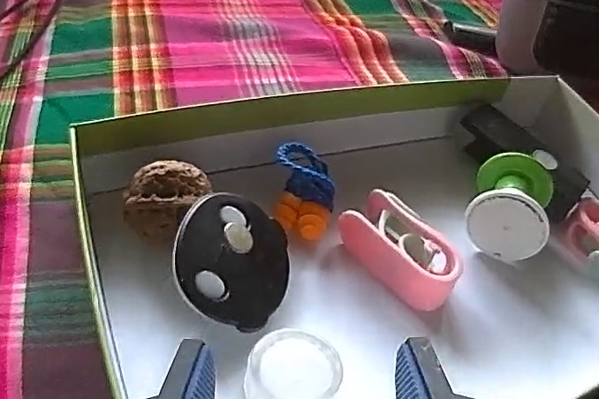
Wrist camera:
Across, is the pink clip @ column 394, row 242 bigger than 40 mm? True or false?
False.
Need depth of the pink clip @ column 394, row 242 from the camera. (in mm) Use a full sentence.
Relative to the camera, the pink clip @ column 394, row 242 sits at a depth of 200 mm.
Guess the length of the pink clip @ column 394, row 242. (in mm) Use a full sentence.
A ruler laid along the pink clip @ column 394, row 242 would read about 43 mm.
